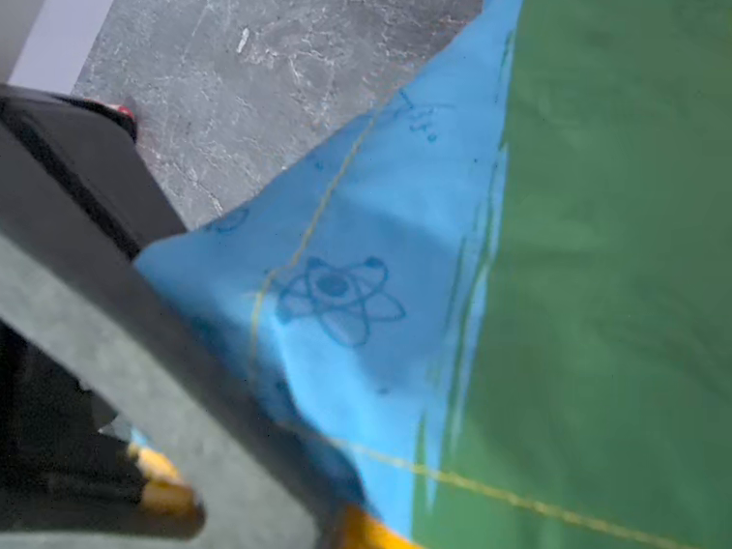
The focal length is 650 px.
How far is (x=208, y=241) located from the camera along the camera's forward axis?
9.6 centimetres

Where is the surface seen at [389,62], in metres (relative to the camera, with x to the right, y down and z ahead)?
(0.012, -0.097, 0.314)

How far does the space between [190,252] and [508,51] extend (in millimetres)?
66

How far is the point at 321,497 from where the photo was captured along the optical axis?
0.078 metres

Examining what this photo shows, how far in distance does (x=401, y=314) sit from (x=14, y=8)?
0.080m

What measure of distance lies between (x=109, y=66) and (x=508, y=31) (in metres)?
0.425

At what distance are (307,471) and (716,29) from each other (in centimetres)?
11.7

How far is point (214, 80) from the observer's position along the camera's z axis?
39.5 centimetres

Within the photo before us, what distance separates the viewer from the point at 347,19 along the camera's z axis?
1.098 ft

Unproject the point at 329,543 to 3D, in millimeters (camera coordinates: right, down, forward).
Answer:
(-4, 29, 77)

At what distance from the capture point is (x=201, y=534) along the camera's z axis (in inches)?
3.08

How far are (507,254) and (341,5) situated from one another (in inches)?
11.02

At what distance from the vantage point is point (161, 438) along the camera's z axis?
0.079 m

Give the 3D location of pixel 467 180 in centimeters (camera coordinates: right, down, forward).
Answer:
(1.6, -1.4, 10.0)

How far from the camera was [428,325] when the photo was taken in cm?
8.7

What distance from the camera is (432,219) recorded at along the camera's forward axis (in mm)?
96

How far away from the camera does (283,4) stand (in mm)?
367
